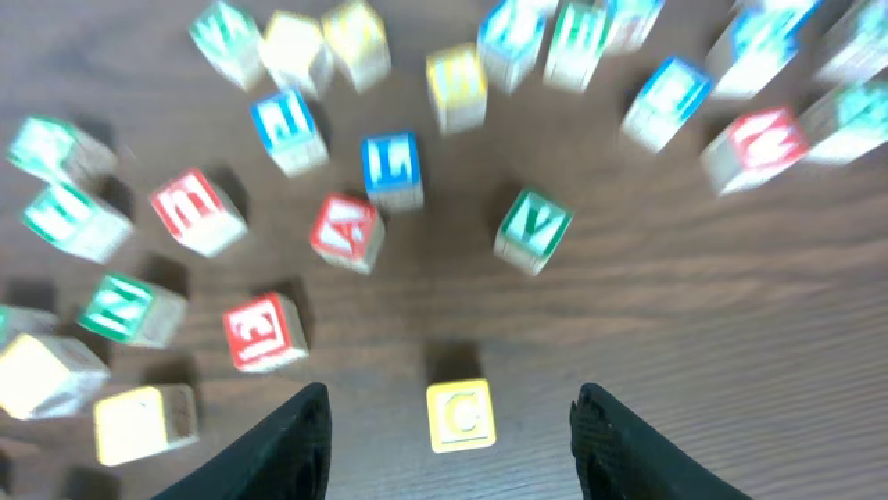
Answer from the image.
[INFO] the cropped cube at <146, 417> sideways distance from gripper: 5.7 inches to the left
[INFO] the green picture cube at <133, 313> camera depth: 9.0 inches
[INFO] fingertip plane to the cropped cube at <146, 417>: 3.4 inches
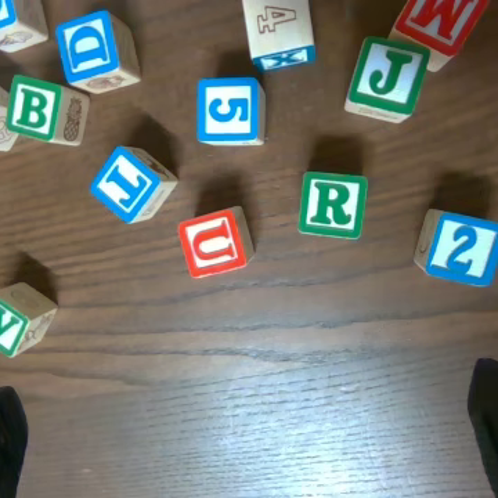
[INFO] the cropped cube at <94, 39> sideways distance from gripper: 2.8 inches to the left
[INFO] the green picture cube at <335, 192> camera depth: 8.4 inches
[INFO] fingertip plane to the cropped cube at <94, 39>: 6.9 inches
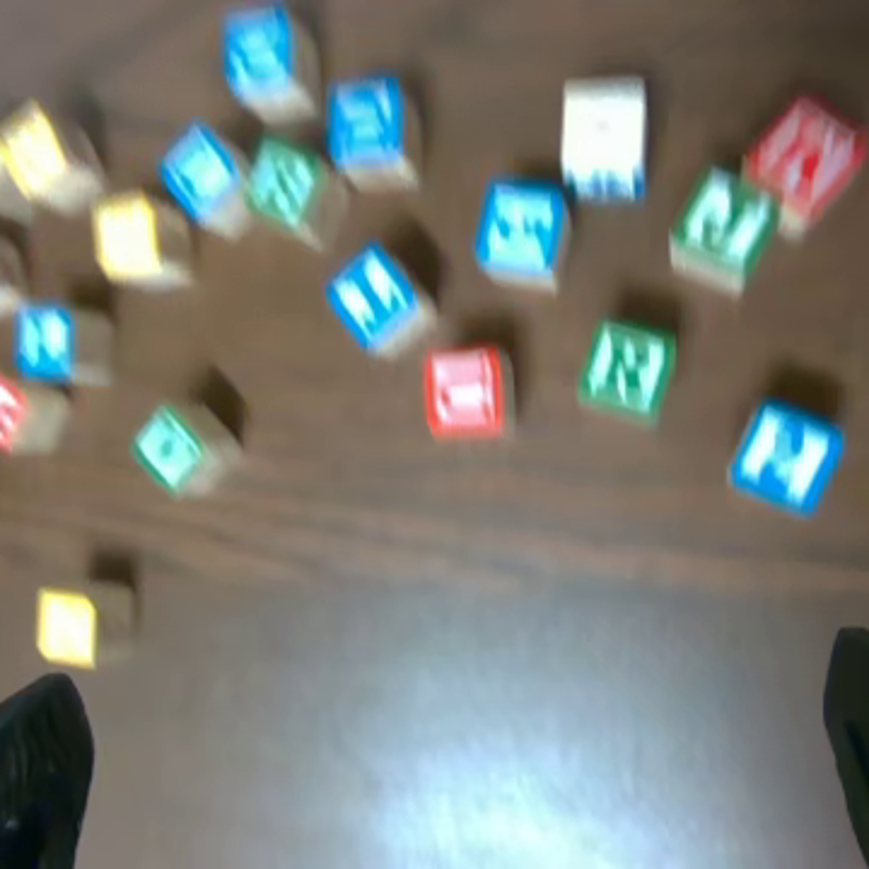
[INFO] the cropped cube at <525, 220> sideways distance from gripper: 1.4 inches to the right
[INFO] the cropped cube at <525, 220> camera depth: 11.9 inches
[INFO] fingertip plane to the green picture cube at <633, 358>: 8.0 inches
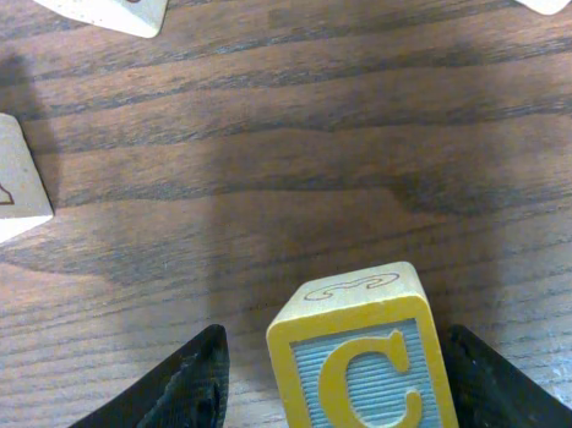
[INFO] the cropped cube at <125, 10> sideways distance from gripper: 1.8 inches to the left
[INFO] the cropped cube at <125, 10> camera depth: 3.5 inches
